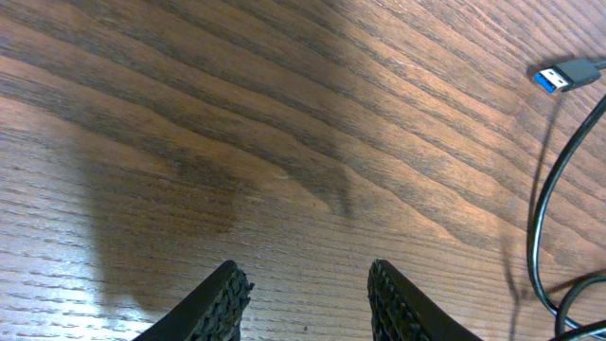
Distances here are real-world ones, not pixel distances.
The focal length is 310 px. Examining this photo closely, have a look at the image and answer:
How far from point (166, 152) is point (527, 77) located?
17.6cm

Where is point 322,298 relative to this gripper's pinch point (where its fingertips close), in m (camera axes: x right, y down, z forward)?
(0.008, 0.021, 0.035)

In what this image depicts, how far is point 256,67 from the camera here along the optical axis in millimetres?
109

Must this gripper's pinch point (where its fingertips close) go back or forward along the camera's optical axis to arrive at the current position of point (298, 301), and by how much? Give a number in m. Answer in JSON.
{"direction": "forward", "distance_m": 0.031}

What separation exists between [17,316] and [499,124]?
207 millimetres

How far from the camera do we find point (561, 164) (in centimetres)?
16.8

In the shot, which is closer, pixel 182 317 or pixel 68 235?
pixel 182 317

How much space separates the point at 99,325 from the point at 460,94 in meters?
0.17

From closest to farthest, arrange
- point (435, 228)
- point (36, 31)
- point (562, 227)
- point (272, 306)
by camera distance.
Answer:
1. point (36, 31)
2. point (272, 306)
3. point (435, 228)
4. point (562, 227)

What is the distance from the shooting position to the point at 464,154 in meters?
0.15

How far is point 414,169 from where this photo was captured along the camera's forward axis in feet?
0.46

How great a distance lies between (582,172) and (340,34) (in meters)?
0.18

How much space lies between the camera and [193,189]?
0.348 feet

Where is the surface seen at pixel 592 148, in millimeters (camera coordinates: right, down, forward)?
(176, -14, 186)

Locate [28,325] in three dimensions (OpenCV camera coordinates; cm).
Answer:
(-8.5, 4.8, 9.4)

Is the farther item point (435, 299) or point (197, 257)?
point (435, 299)

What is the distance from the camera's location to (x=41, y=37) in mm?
86

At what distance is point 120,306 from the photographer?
0.10m

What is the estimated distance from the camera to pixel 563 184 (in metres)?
0.18

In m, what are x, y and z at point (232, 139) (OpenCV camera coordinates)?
(-0.026, -0.011, 0.109)

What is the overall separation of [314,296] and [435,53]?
117mm

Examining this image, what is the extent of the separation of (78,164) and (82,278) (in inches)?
1.45

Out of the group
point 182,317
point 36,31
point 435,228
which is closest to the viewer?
point 182,317

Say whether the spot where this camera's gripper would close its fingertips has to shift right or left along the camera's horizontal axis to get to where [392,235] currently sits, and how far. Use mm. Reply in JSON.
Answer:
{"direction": "right", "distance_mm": 40}

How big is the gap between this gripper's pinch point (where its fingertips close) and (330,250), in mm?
36

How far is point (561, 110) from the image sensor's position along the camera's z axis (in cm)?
17.1

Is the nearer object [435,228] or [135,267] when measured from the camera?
[135,267]
